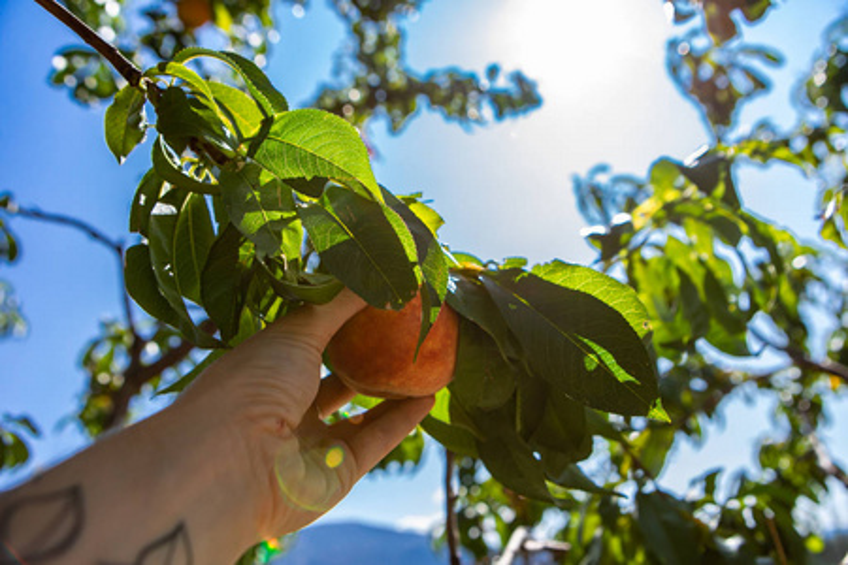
How far does the green leaf seen at (577,341) sit from the ripe peach seen at (394,353)? Answer: Roughly 9.6 cm
Estimate the camera's range to the green leaf seen at (577,341). Answer: Roughly 38.0 cm
ok so pixel (191,435) and the ripe peach seen at (394,353), which one is further away from the camera in this shot Answer: The ripe peach seen at (394,353)
Roughly how far is pixel (223,311) from pixel (178,213) in the actual scene? Answer: Roughly 6.0 cm
Need depth of pixel (178,213) from the camera. Answer: Roughly 39.6 cm
Need depth of pixel (223,311) from the camera. Answer: Roughly 37.5 cm
Report the depth value at pixel (308,161). Answer: Roughly 34.6 cm
